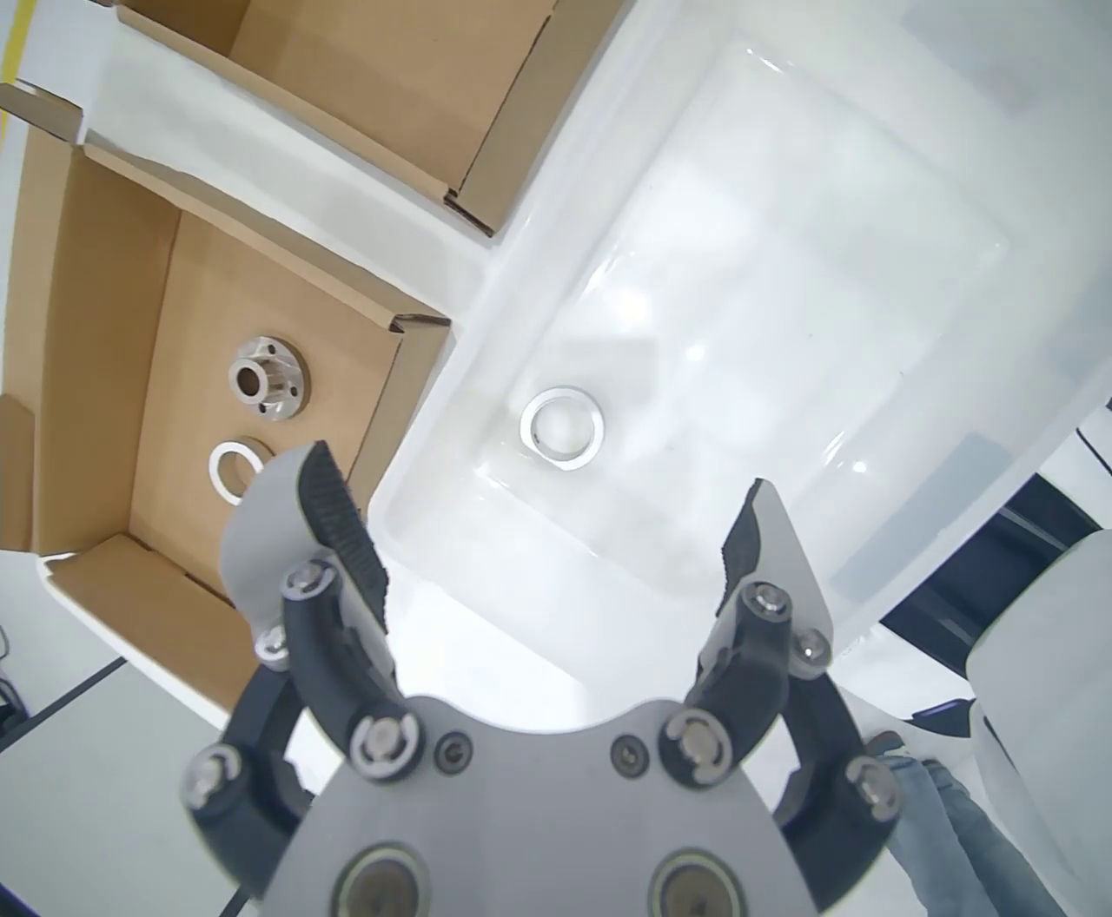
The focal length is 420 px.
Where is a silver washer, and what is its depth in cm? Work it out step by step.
Location: (565, 459)
Opposite edges: (530, 401), (599, 449)
Apparent span = sqrt((599 - 530)^2 + (449 - 401)^2) = 84 px
Actual span ≈ 4.9 cm
Depth = focal length * actual span / apparent span = 420 * 4.9 / 84 = 24.5 cm
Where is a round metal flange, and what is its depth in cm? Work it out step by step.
Location: (268, 377)
Opposite edges: (248, 406), (293, 347)
Apparent span = sqrt((293 - 248)^2 + (406 - 347)^2) = 74 px
Actual span ≈ 4.8 cm
Depth = focal length * actual span / apparent span = 420 * 4.8 / 74 = 27.2 cm
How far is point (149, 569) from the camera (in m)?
0.338
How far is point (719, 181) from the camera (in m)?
0.205
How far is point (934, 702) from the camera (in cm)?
66.3
